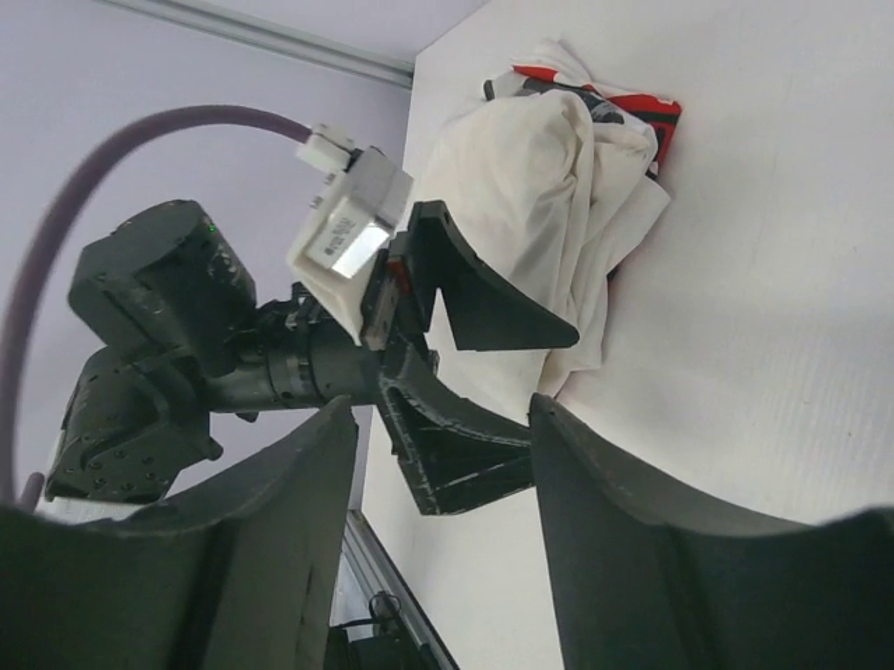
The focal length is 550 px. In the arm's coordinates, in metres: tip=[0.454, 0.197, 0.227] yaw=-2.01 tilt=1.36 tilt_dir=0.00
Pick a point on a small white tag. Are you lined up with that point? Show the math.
Small white tag: at (342, 231)
Spot straight below the gripper: (870, 421)
Error right in the picture ≈ -0.063 m
Error up in the picture ≈ 0.072 m
Picture right, in the arm's axes = (cos(yaw), sin(yaw)) = (cos(-2.01), sin(-2.01)) = (-0.425, -0.905)
Picture up, in the arm's axes = (-sin(yaw), cos(yaw)) = (0.905, -0.425)
Move = error right × picture right + error up × picture up = -0.063 × (-0.425, -0.905) + 0.072 × (0.905, -0.425) = (0.092, 0.026) m
Target = tip + move = (0.454, 0.197) + (0.092, 0.026) = (0.546, 0.223) m
Length of the move = √(0.092² + 0.026²) = 0.096 m
Lined up (within 0.02 m)? 0.096 ≥ 0.02, so no
